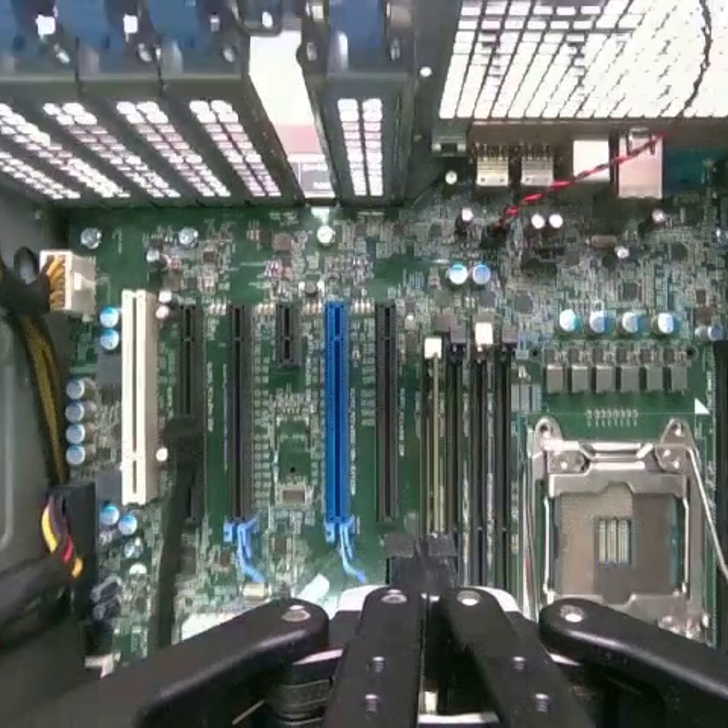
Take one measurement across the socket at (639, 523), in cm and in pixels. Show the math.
Real size: about 6.7 cm
Endpoints: (545, 522), (703, 524)
Size in pixels = sqrt((703 - 545)^2 + (524 - 522)^2) = 158 px
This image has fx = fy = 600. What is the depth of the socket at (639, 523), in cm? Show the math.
Distance = focal length * real size / size in pixels = 600 * 6.7 / 158 = 25.4 cm
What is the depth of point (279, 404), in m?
0.255
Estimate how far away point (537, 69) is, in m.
0.183
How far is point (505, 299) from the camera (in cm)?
25.5
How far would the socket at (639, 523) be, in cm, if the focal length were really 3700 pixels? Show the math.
Distance = focal length * real size / size in pixels = 3700 * 6.7 / 158 = 156.9 cm
